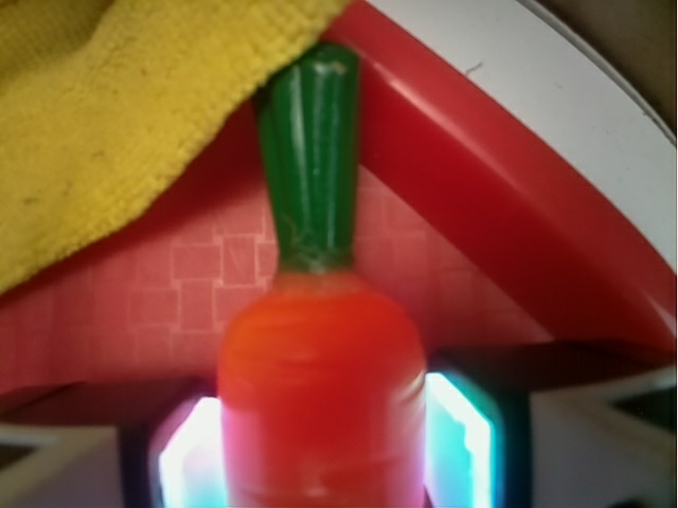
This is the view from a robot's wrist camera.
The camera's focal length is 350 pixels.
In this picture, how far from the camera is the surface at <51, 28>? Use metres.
It's roughly 0.061 metres from the lens.

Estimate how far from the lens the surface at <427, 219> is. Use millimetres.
Roughly 67 millimetres from the viewpoint.

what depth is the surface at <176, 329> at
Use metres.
0.065 metres from the camera.

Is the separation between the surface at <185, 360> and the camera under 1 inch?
No

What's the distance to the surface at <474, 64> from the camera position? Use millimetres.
About 76 millimetres from the camera.

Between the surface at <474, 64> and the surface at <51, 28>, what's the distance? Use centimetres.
Straight line: 8.9 centimetres.

